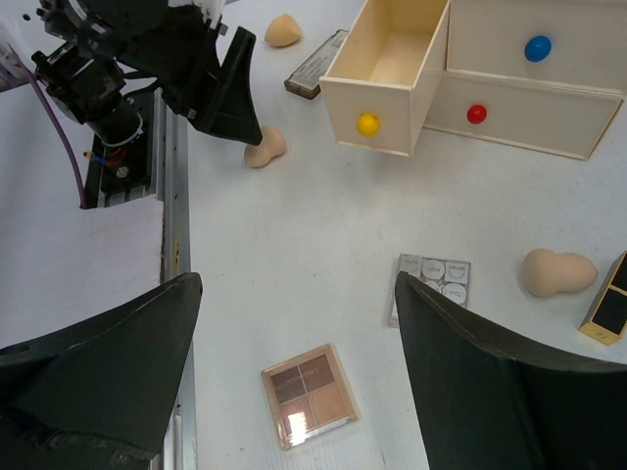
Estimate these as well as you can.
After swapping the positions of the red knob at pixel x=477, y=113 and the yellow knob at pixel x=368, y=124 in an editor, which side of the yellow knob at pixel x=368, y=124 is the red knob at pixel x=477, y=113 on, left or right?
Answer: Left.
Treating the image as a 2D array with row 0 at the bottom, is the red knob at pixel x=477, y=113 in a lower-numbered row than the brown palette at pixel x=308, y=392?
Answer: No.
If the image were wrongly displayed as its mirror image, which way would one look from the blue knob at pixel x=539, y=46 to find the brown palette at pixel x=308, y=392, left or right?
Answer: Right.
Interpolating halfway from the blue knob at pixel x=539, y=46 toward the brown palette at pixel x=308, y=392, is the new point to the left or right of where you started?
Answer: Left.
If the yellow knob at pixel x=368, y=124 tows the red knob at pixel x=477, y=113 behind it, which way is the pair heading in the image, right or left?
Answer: Left.
